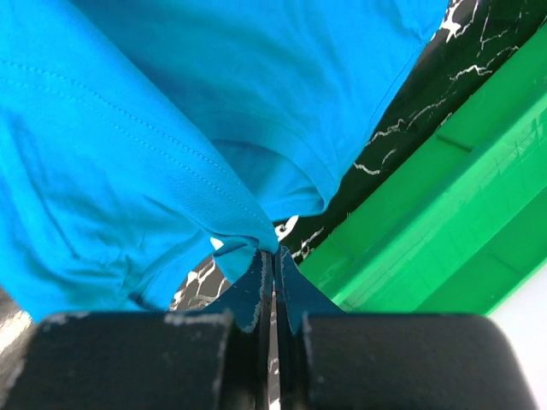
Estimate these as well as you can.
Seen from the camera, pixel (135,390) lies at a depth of 3.0 centimetres.
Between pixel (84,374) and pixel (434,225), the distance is 38.0 centimetres.
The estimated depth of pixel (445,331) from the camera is 3.3 centimetres.
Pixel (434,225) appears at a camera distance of 36.1 centimetres.
